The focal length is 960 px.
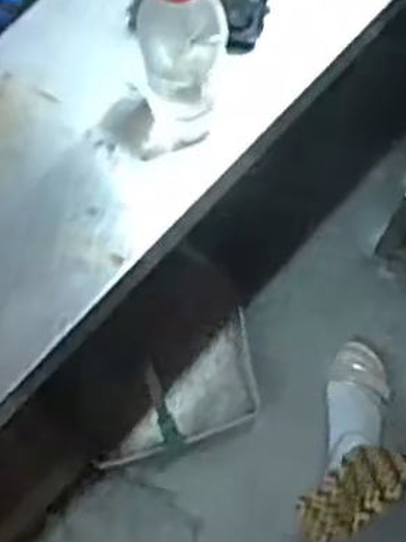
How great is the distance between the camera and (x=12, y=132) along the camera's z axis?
0.778m

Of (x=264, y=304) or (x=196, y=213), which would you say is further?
(x=264, y=304)

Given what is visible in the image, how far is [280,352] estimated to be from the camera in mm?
1414

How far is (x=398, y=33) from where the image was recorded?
1349 mm

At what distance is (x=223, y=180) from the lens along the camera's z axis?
0.797 m

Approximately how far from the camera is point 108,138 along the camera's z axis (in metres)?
0.782

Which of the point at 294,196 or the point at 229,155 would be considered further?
the point at 294,196

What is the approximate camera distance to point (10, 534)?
1315 millimetres

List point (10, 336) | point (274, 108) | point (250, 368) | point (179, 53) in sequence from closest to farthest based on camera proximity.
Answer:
point (179, 53) < point (10, 336) < point (274, 108) < point (250, 368)

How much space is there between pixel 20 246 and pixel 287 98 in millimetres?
256

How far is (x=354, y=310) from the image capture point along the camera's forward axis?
143.5 cm

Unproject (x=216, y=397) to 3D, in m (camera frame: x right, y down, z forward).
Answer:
(0.020, 0.185, 1.409)

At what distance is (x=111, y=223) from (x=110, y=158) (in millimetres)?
55

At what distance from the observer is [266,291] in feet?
4.768

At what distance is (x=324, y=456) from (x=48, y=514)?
392 mm

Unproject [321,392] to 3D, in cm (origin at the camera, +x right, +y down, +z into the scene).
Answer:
(17.1, 17.4, 138.8)

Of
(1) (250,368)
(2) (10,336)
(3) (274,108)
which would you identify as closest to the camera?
(2) (10,336)

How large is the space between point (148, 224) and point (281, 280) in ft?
2.301

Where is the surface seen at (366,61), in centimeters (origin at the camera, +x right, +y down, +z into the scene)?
(23.3, -29.8, 136.2)

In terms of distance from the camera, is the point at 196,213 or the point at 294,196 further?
the point at 294,196

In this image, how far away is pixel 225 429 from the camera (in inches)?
55.14

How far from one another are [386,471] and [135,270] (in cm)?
47.6

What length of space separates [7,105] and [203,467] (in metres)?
0.756
